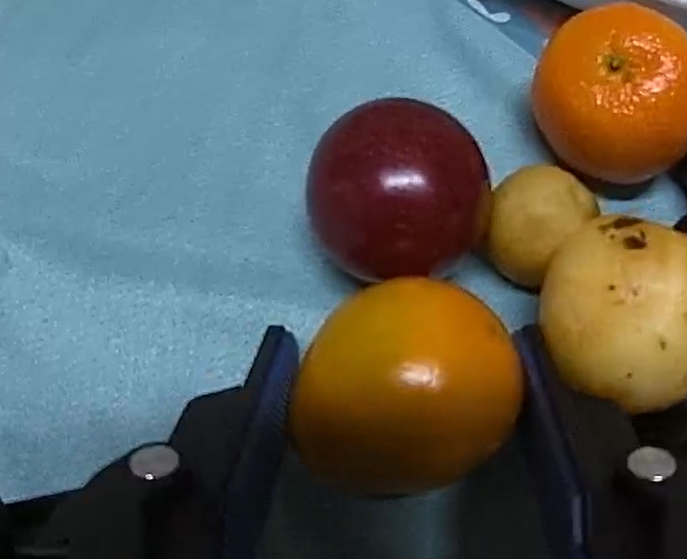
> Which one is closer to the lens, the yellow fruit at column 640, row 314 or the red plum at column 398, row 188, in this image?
the yellow fruit
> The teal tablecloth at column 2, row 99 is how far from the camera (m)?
around 0.164 metres
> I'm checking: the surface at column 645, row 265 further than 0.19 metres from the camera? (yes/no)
no
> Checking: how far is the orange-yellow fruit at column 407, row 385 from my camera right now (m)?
around 0.099 metres
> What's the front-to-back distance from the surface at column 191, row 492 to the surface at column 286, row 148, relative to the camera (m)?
around 0.079 metres
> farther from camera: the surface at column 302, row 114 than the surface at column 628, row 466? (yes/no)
yes
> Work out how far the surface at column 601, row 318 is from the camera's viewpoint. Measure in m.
around 0.100 metres
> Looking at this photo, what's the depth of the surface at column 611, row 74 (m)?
around 0.133 metres
